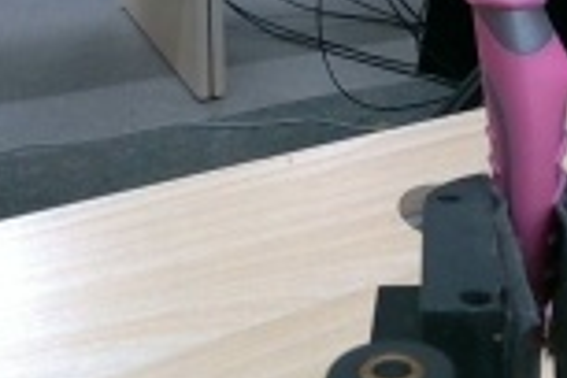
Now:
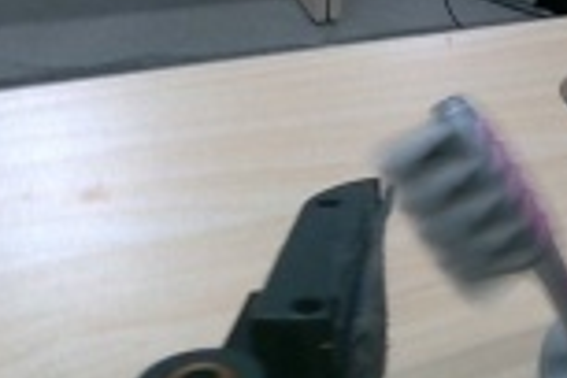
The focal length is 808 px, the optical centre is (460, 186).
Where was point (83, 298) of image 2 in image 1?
out of view
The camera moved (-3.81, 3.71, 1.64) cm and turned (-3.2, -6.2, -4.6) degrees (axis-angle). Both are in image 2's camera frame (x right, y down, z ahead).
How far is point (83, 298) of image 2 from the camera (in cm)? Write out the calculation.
Match in image 1: out of view, so can't triangulate
Depth ≈ 27.7 cm
